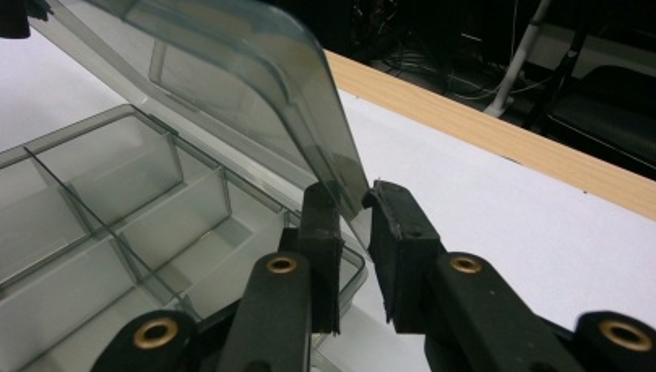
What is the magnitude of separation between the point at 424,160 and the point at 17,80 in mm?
372

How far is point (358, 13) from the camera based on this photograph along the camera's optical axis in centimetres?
159.3

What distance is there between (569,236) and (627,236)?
0.040 meters

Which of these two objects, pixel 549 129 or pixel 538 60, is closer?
pixel 549 129

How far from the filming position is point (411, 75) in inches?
67.49

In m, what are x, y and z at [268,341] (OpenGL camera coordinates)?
(-0.008, -0.021, -0.046)

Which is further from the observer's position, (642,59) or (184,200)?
(642,59)

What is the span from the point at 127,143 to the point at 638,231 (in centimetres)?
35.2

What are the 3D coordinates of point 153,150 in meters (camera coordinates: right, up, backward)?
(-0.106, 0.022, -0.213)

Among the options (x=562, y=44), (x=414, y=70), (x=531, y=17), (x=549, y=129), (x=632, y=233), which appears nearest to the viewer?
(x=632, y=233)

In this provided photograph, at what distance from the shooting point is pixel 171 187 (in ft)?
0.781

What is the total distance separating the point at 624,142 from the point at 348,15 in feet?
3.400

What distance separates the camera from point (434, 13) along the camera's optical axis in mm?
1650

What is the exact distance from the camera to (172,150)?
224mm

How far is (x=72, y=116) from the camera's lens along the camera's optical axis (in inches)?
11.33

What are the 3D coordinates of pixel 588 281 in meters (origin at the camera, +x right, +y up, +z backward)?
(0.154, -0.057, -0.207)

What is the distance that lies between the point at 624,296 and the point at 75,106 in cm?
41.9

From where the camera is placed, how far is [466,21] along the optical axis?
1.750 metres

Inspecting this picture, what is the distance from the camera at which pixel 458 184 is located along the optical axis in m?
0.260

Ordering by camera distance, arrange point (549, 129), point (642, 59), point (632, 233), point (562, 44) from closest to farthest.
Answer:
point (632, 233)
point (549, 129)
point (642, 59)
point (562, 44)

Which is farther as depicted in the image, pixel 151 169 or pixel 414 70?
pixel 414 70

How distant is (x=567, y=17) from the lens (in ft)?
4.015

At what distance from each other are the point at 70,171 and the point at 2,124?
116 mm
